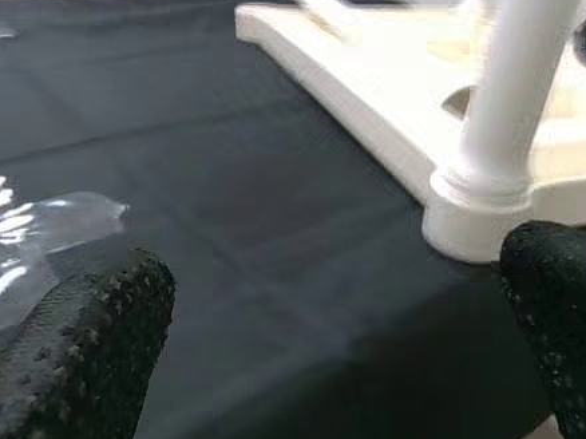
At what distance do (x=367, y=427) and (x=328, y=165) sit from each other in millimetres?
199

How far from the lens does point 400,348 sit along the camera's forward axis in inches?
9.77

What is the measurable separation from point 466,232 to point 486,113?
62 millimetres

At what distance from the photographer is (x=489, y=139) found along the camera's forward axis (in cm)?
26.9

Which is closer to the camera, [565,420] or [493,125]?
[565,420]

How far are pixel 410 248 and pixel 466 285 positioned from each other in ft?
0.132

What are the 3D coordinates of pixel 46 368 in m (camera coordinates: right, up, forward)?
(-0.028, -0.017, 0.062)

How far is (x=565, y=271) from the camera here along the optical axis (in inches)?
3.16

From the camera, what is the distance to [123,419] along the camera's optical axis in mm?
77

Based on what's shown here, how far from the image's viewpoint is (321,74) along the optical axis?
1.586ft

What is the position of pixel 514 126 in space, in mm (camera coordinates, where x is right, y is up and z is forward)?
(108, 46, 263)

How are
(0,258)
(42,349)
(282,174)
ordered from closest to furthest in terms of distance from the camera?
(42,349), (0,258), (282,174)

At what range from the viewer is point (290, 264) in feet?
0.952

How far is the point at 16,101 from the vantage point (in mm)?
453

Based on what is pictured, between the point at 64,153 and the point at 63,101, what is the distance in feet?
0.329

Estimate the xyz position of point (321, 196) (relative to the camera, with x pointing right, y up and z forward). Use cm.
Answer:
(1.9, 1.5, 35.2)

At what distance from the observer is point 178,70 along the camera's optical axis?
541mm

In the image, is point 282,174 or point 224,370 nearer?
point 224,370

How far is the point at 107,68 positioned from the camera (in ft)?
1.746

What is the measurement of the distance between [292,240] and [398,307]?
0.247 feet

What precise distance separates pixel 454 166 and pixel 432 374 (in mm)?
107

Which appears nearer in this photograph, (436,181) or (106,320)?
(106,320)

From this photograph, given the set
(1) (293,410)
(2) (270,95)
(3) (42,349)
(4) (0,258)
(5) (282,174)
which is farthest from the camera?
(2) (270,95)
